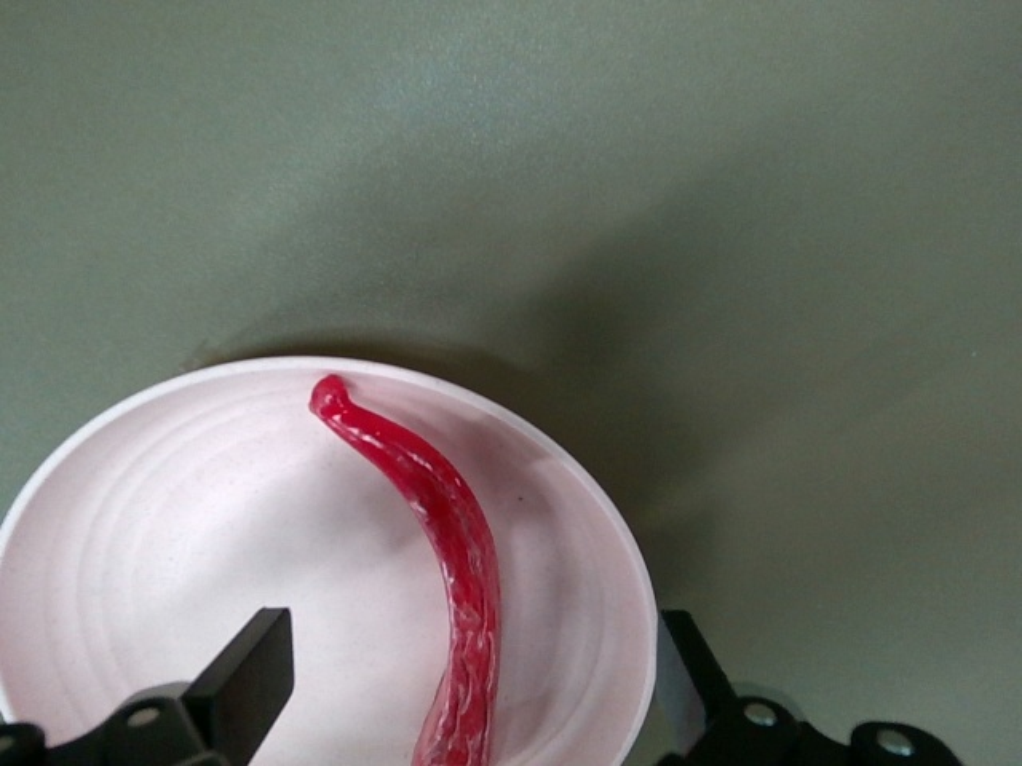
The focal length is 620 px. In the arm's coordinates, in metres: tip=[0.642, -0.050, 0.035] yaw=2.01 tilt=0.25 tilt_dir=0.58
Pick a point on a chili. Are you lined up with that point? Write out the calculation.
Chili: at (468, 562)
Going straight down, the gripper lands at: (478, 576)
Gap right in the picture: about -0.003 m
Gap up in the picture: about 0.005 m
Picture right, in the arm's axes = (cos(yaw), sin(yaw)) = (cos(2.01), sin(2.01)) = (-0.425, 0.905)
Picture up, in the arm's axes = (-sin(yaw), cos(yaw)) = (-0.905, -0.425)
Move = gap right * picture right + gap up * picture up = -0.003 * (-0.425, 0.905) + 0.005 * (-0.905, -0.425) = (-0.003, -0.005) m
New position = tip + move = (0.642, -0.050) + (-0.003, -0.005) = (0.639, -0.055) m
Distance to move = sqrt((-0.003)^2 + (-0.005)^2) = 0.006 m
Lined up (within 0.02 m)? 0.006 < 0.02, so yes
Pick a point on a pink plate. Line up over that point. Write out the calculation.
Pink plate: at (146, 511)
Going straight down, the gripper lands at: (478, 576)
Gap right in the picture: about -0.101 m
Gap up in the picture: about 0.019 m
Picture right, in the arm's axes = (cos(yaw), sin(yaw)) = (cos(2.01), sin(2.01)) = (-0.425, 0.905)
Picture up, in the arm's axes = (-sin(yaw), cos(yaw)) = (-0.905, -0.425)
Move = gap right * picture right + gap up * picture up = -0.101 * (-0.425, 0.905) + 0.019 * (-0.905, -0.425) = (0.026, -0.099) m
New position = tip + move = (0.642, -0.050) + (0.026, -0.099) = (0.668, -0.149) m
Distance to move = sqrt(0.026^2 + (-0.099)^2) = 0.102 m
Lined up before moving (within 0.02 m)? 0.102 >= 0.02, so no
